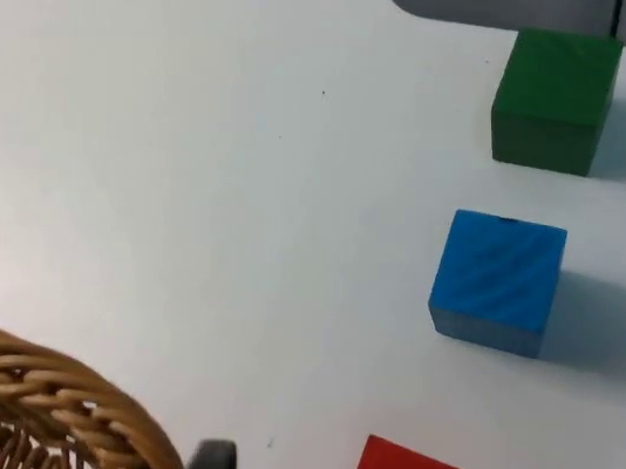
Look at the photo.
object width the green cube near (557, 99) = 51 millimetres.
width of the blue cube near (499, 283) in scene = 50 millimetres.
depth of the blue cube near (499, 283) = 312 millimetres.
